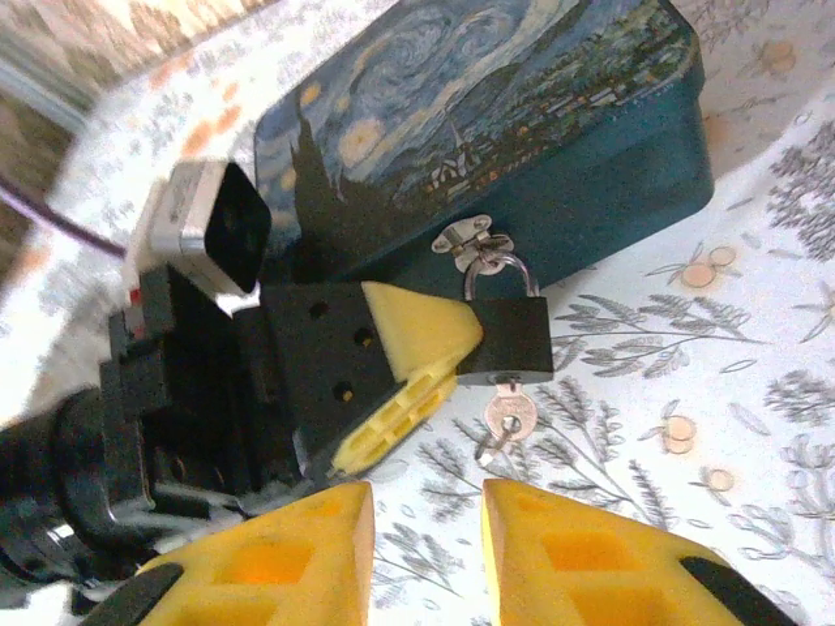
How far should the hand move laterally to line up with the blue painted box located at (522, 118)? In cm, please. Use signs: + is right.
3.3

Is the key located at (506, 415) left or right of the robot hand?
right

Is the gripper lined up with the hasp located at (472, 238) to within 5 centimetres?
Yes.

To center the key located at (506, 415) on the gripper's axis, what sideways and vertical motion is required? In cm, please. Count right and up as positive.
(2.6, -2.6)

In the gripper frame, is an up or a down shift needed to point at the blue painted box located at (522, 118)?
up

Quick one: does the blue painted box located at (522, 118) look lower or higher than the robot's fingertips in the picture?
Higher.

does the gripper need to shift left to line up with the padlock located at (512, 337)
No.

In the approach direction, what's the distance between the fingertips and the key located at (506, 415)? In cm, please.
6.2

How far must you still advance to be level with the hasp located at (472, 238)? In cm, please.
10.5

